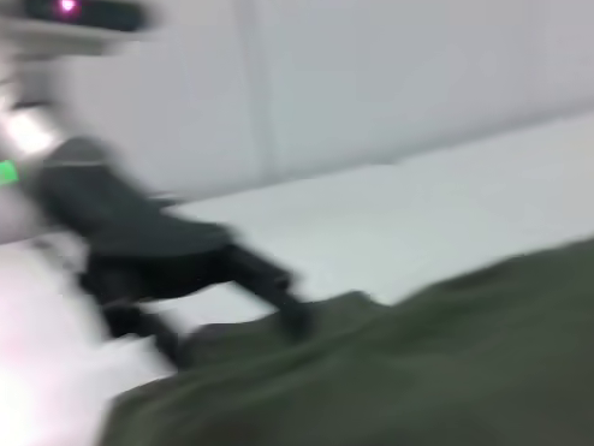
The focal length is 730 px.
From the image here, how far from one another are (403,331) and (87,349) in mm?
259

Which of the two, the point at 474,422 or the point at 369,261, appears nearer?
the point at 474,422

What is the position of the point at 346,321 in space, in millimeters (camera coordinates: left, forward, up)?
(-40, 578, -79)

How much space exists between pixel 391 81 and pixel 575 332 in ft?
1.584

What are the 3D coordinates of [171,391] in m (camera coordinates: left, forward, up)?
(0.088, 0.512, -0.119)

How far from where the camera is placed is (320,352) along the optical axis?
21.19 inches

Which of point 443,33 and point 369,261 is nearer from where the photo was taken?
point 369,261

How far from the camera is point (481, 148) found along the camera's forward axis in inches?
37.61

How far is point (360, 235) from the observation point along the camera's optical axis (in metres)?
0.741

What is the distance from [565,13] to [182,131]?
547mm

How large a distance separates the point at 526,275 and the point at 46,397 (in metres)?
0.401

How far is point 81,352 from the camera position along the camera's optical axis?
595mm

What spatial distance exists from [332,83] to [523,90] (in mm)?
294

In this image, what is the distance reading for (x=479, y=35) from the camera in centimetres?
96.2

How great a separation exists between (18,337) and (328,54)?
1.594ft

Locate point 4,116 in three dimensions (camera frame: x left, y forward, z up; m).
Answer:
(0.169, 0.426, 0.062)

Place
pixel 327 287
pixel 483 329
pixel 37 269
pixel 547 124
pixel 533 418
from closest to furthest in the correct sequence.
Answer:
pixel 533 418, pixel 483 329, pixel 327 287, pixel 37 269, pixel 547 124

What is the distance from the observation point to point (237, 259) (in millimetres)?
414

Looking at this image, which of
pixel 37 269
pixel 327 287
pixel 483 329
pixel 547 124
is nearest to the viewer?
pixel 483 329

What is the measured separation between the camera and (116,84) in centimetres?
81.0

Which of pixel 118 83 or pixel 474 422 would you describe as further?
pixel 118 83

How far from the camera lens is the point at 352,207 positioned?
0.813m

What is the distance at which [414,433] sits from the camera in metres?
0.450
